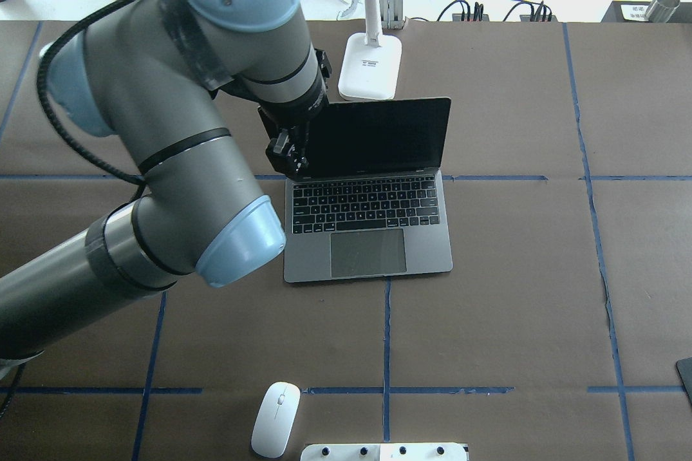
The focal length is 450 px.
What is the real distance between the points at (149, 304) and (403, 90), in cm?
65.2
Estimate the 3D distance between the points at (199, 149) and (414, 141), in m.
0.635
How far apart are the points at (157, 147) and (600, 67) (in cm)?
95.7
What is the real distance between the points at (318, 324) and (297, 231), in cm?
18.1
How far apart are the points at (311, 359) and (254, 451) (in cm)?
16.3
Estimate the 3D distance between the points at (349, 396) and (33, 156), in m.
0.786
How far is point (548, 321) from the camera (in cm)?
79.9
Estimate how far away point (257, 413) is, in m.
0.726
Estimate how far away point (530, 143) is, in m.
0.930
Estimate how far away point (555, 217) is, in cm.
86.8
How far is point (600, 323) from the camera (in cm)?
79.7
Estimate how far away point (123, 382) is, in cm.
75.6
